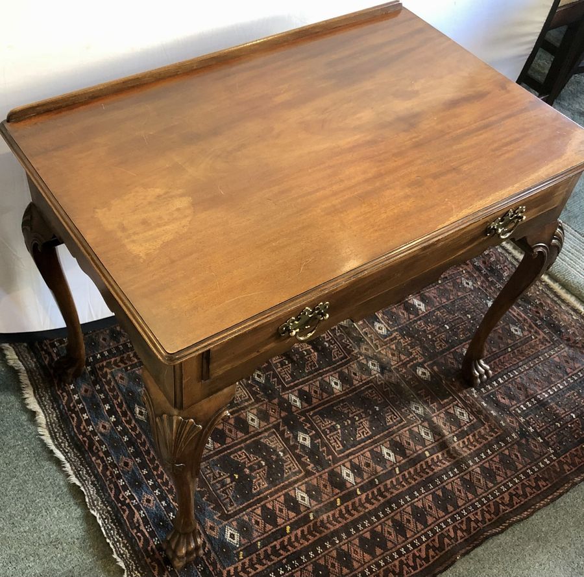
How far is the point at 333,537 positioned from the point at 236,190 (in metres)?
0.77

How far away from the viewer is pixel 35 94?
117 cm

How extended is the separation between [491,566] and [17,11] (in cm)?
136

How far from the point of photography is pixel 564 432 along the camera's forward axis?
5.19 ft

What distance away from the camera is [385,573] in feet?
4.35

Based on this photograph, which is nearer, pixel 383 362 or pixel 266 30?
pixel 266 30

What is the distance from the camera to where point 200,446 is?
1.04 meters

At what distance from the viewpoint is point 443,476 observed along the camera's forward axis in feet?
4.85

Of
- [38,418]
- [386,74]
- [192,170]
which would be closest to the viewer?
[192,170]

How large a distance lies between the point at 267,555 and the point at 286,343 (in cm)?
57

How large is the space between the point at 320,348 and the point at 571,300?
745 millimetres

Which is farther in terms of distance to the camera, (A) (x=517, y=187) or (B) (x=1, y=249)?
(B) (x=1, y=249)

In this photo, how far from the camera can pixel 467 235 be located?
3.55 ft

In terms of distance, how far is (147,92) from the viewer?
114 centimetres

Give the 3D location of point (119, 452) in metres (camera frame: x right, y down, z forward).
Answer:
(-0.37, 0.36, 1.43)

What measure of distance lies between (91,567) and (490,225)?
988 millimetres

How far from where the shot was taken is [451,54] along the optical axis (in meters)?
1.30

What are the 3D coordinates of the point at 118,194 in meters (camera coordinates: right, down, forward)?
(-0.26, -0.14, 0.98)

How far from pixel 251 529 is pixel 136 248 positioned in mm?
716

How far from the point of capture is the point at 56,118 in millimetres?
1074

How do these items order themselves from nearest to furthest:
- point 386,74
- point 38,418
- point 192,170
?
point 192,170
point 386,74
point 38,418

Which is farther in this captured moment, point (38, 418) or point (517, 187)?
point (38, 418)

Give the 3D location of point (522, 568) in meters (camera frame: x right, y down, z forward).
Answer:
(0.48, 0.58, 1.38)
